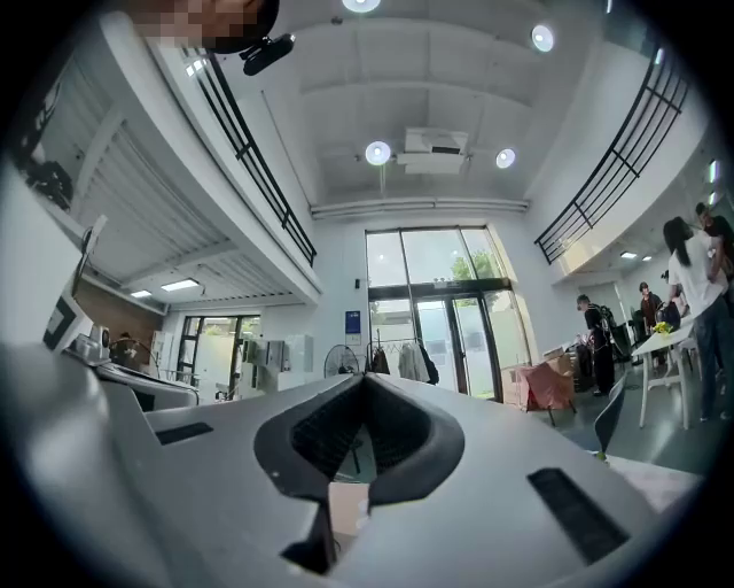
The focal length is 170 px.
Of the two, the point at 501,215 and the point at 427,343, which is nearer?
the point at 427,343

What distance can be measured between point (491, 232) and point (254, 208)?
17.774 ft

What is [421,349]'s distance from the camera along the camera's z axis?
2.843 m

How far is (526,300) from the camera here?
3.164m

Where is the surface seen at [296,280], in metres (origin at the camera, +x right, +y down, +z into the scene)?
(-1.170, -0.176, 2.724)

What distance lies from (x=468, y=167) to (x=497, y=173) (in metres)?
1.006

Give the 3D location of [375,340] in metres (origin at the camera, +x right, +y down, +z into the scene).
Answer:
(0.150, 0.973, 3.384)

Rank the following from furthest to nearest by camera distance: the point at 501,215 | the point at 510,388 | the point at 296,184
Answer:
the point at 501,215
the point at 296,184
the point at 510,388

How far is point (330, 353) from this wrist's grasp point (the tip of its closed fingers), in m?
3.279

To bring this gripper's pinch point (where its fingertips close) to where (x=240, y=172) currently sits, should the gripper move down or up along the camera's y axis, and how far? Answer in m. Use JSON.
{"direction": "up", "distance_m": 1.241}

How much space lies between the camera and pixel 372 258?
418.2 centimetres

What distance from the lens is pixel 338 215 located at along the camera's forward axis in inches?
166.61

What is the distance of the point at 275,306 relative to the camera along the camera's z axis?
3.662 meters

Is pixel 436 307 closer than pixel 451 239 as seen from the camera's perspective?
Yes

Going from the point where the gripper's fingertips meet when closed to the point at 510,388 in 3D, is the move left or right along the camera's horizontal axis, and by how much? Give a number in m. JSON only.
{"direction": "right", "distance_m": 2.730}

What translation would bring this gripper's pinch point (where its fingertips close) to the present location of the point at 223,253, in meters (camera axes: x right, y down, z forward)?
(-1.885, -0.553, 1.755)

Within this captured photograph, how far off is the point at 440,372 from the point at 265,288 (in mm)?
3950

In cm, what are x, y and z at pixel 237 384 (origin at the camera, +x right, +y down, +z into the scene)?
(-313.3, 223.2, 332.9)

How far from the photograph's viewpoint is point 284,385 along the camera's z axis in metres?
2.688

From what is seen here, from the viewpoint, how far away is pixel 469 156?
3569mm

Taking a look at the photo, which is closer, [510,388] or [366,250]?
[510,388]

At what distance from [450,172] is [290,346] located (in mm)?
5278

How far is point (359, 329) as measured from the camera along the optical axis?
3338mm

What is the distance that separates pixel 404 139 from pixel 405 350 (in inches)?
184.03

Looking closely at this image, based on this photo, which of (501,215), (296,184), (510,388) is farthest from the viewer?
(501,215)

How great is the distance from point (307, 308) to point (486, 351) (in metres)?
3.940

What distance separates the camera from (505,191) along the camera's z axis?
4237 millimetres
